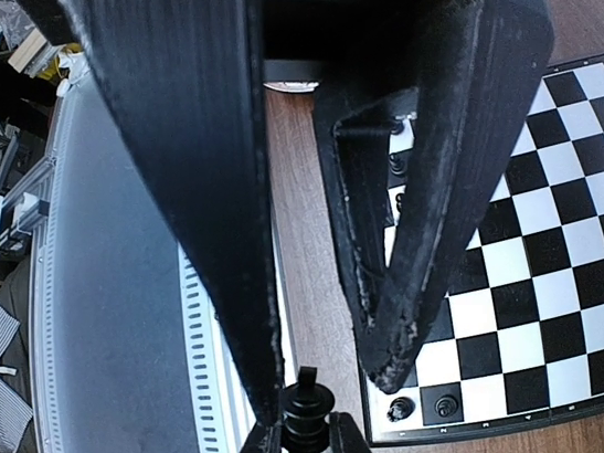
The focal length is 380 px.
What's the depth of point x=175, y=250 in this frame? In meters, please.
approximately 0.415 m

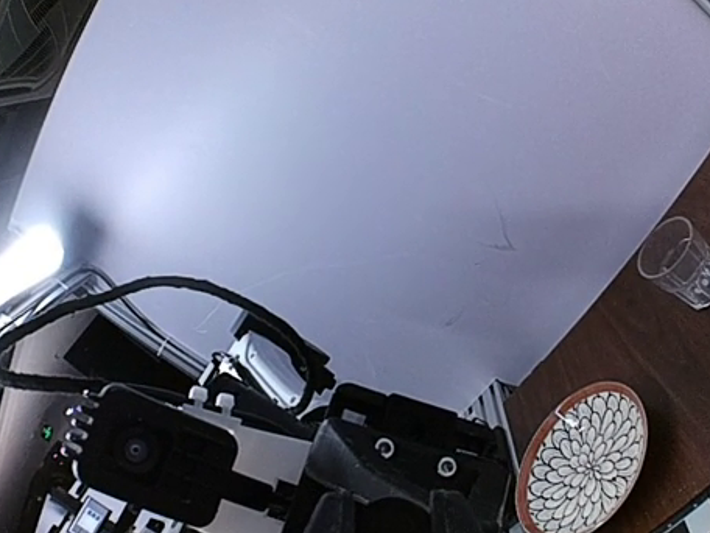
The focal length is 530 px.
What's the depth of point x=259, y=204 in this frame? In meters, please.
approximately 0.815 m

